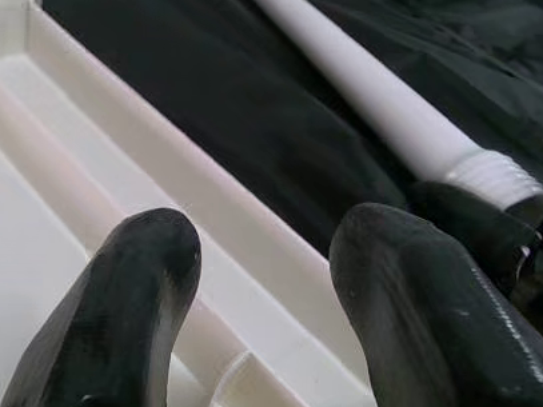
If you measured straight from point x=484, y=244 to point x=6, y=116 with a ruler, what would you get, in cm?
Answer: 24.3
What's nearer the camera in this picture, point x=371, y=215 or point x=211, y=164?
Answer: point x=371, y=215
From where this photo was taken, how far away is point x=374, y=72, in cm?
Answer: 38.3
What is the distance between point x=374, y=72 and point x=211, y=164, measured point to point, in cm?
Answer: 18.5
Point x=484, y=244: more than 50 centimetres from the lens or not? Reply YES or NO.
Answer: NO.
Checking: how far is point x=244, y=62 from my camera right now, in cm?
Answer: 39.3
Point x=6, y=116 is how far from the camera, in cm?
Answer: 23.1
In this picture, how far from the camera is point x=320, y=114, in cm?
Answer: 35.2
